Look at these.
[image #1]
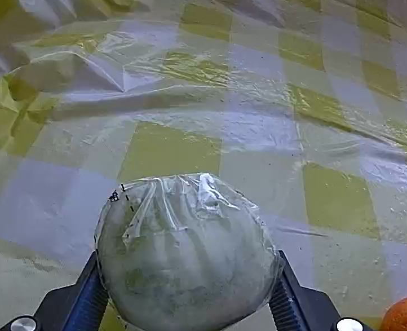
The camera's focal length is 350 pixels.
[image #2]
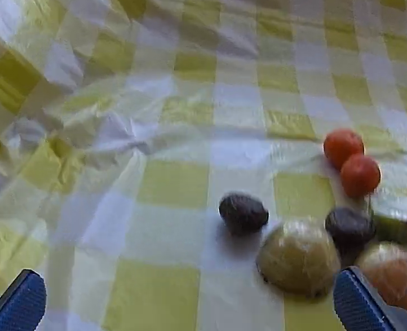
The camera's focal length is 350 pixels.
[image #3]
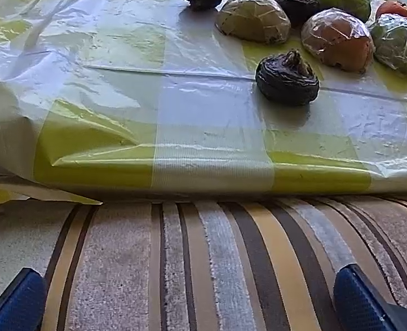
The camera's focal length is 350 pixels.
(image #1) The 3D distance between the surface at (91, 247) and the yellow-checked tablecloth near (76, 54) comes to 15.7 centimeters.
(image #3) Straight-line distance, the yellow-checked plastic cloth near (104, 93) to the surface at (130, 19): 10.9 centimeters.
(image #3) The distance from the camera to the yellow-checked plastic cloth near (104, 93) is 18.8 centimeters.
